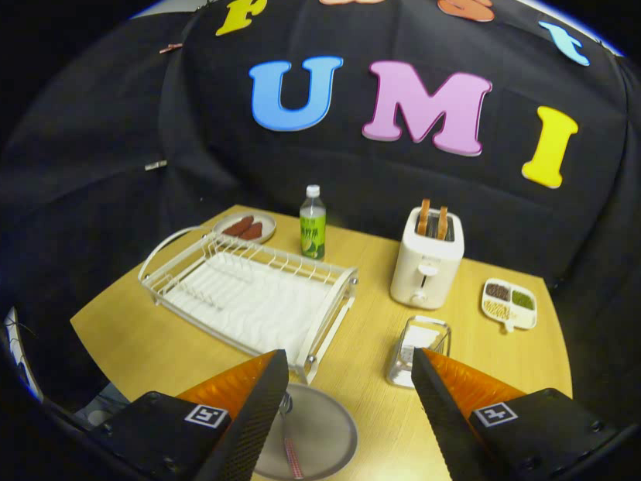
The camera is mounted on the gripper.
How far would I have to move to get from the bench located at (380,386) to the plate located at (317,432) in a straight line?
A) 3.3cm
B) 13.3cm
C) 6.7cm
B
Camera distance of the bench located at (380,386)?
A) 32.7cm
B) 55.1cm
A
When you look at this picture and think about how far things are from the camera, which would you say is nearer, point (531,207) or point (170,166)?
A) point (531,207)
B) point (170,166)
A
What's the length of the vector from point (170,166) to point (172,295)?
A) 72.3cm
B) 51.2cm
A
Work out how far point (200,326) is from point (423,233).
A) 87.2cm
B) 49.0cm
B
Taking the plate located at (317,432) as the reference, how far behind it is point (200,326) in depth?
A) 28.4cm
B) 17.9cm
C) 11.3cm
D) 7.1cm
B
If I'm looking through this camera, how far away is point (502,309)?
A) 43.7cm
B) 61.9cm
A
